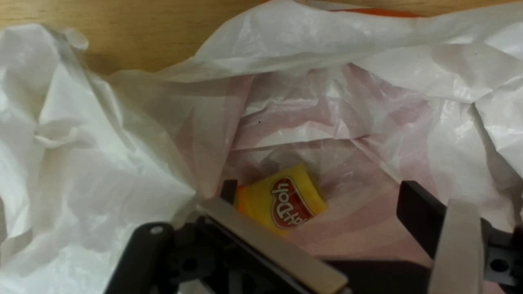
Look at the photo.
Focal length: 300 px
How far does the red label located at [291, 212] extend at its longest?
Roughly 3.2 centimetres
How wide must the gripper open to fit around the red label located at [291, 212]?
Roughly 2.2 centimetres
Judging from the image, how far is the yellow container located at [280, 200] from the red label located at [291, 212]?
Roughly 1.1 centimetres
